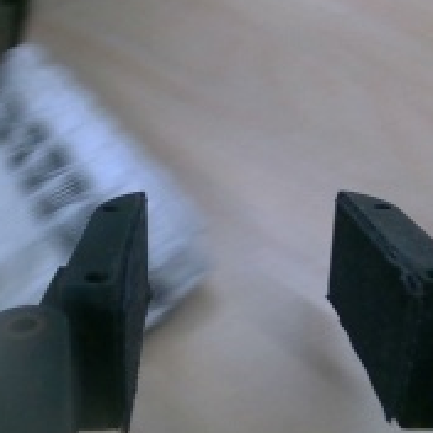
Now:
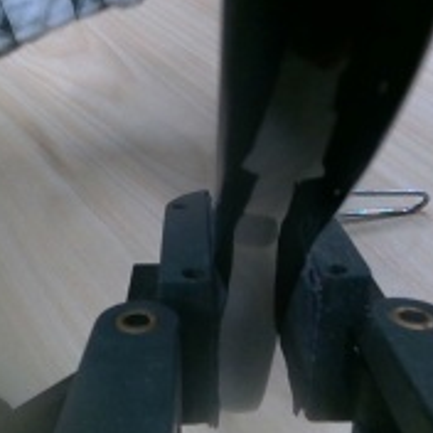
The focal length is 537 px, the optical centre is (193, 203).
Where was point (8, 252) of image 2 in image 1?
out of view
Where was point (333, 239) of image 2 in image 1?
on the gripper
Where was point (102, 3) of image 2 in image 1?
out of view
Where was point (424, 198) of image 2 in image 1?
out of view
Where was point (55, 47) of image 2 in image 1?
out of view
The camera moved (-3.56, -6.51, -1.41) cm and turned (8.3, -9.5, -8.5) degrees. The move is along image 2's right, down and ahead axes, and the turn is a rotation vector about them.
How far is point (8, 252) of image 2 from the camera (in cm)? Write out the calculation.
Match in image 1: out of view, so can't triangulate
Depth ≈ 24.5 cm
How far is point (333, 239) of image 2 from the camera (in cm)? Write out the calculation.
Match in image 1: it moves with the camera, so can't triangulate
Depth ≈ 8.6 cm
